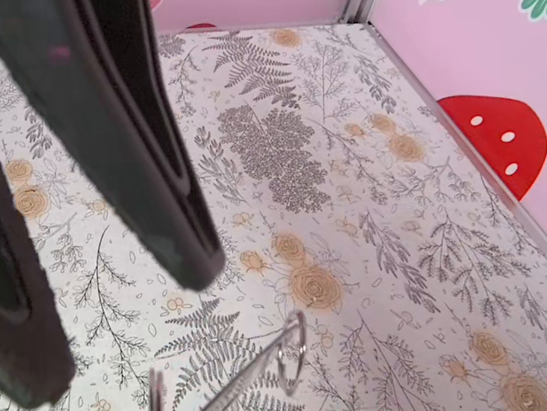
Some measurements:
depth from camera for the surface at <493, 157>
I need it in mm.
Estimated at 636mm.
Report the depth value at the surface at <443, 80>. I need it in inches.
That's 27.0in.
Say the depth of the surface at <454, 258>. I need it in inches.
20.0in or so.
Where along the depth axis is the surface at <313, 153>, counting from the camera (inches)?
It's roughly 21.9in from the lens.
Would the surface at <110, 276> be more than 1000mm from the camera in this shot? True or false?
False.
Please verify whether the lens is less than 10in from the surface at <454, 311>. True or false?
False.
